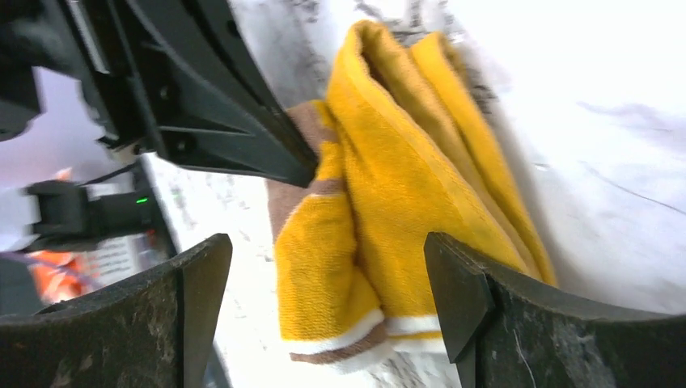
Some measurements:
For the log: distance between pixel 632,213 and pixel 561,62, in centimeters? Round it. 5
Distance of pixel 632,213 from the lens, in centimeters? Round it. 10
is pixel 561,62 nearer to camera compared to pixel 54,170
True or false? True.
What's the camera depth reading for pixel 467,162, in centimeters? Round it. 13
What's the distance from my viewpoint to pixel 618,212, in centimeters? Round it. 11
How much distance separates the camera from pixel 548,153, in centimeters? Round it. 12
